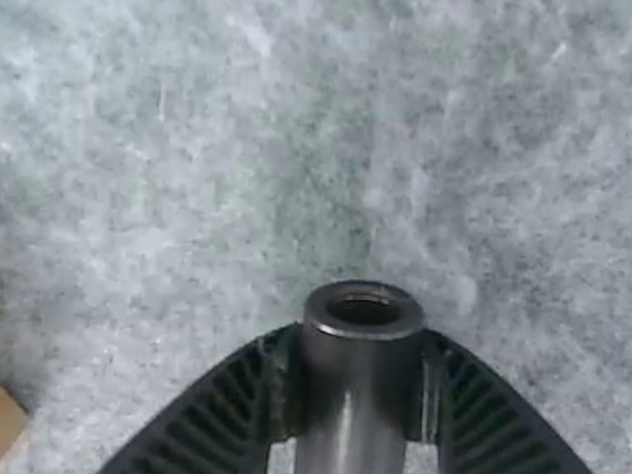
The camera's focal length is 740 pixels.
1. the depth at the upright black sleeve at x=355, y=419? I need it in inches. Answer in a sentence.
The distance from the camera to the upright black sleeve at x=355, y=419 is 4.4 inches.
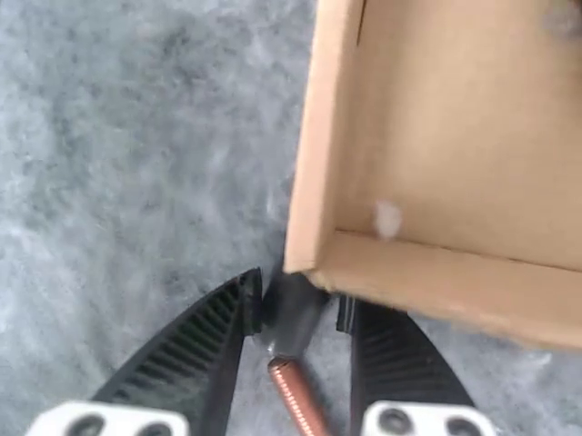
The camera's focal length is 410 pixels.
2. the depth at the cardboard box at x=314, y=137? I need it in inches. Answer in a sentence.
The distance from the camera to the cardboard box at x=314, y=137 is 3.4 inches.
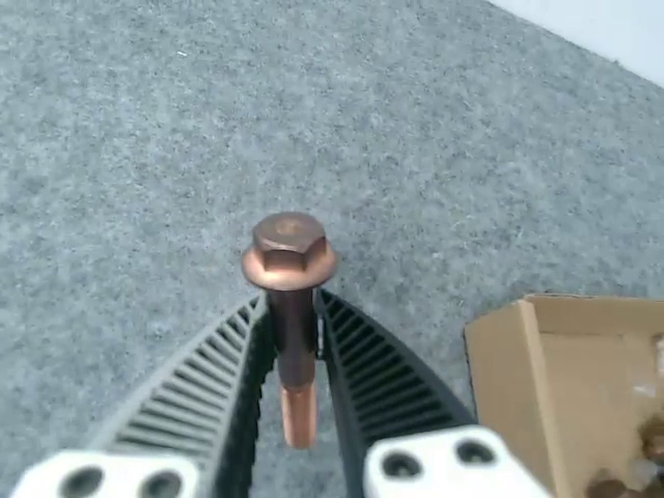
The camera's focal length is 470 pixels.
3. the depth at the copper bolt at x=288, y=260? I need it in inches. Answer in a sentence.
The distance from the camera to the copper bolt at x=288, y=260 is 4.1 inches.
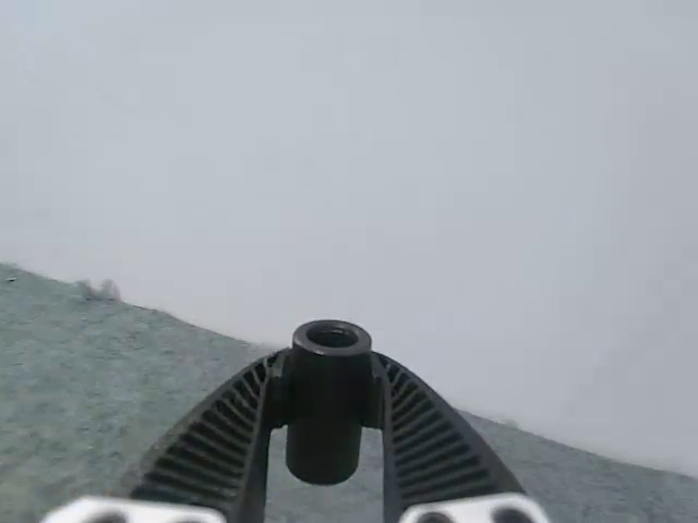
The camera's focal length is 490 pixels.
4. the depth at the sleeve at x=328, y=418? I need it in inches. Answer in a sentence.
The distance from the camera to the sleeve at x=328, y=418 is 4.5 inches.
